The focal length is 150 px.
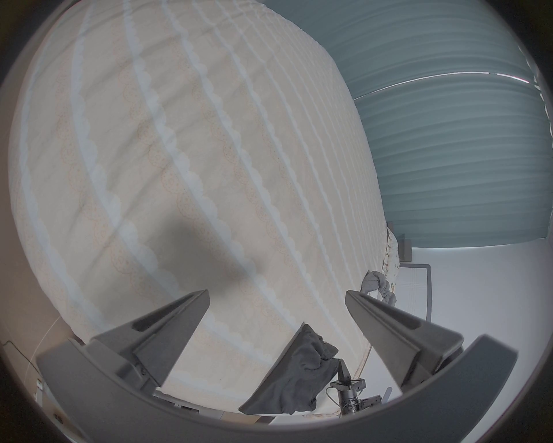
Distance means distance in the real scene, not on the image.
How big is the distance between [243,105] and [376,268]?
37.84 inches

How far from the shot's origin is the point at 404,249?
137.0cm

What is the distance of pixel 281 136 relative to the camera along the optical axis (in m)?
0.235

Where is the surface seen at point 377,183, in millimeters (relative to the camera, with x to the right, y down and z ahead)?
(797, -295, 1016)

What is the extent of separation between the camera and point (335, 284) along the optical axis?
1.159 feet

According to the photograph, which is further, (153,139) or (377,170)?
(377,170)

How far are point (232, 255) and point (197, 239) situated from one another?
45mm

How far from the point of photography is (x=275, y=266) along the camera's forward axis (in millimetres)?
213

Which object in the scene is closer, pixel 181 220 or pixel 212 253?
pixel 181 220

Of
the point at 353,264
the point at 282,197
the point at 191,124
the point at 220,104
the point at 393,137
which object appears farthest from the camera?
the point at 393,137

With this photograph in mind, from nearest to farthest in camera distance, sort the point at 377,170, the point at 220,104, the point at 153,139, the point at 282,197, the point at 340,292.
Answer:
the point at 153,139 < the point at 220,104 < the point at 282,197 < the point at 340,292 < the point at 377,170

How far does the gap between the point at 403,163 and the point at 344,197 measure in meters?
1.274

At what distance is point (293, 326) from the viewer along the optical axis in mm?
236

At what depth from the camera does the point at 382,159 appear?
1.183 meters

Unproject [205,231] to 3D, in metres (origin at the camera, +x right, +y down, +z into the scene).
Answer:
(-0.072, 0.010, 0.146)

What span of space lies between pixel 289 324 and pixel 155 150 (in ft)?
1.009

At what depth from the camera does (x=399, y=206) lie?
4.276ft

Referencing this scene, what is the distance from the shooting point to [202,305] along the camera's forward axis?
0.260ft

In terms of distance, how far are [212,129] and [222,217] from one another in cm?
10.6

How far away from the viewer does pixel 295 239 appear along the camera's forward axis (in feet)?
0.810

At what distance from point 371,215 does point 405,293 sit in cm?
98.6

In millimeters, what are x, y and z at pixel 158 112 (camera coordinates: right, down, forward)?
(-120, -112, 108)

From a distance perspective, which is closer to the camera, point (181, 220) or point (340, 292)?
point (181, 220)
